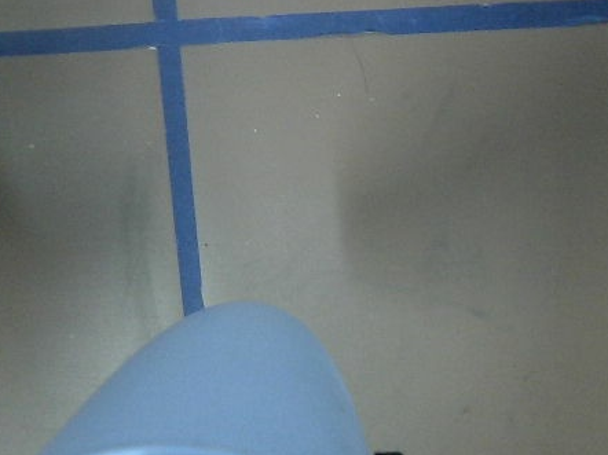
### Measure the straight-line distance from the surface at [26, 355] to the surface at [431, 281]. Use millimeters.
That's roughly 196 mm.

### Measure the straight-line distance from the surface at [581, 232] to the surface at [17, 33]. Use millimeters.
That's roughly 252 mm.

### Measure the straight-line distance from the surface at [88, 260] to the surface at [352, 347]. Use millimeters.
That's roughly 127 mm.

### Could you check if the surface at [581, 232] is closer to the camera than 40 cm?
yes

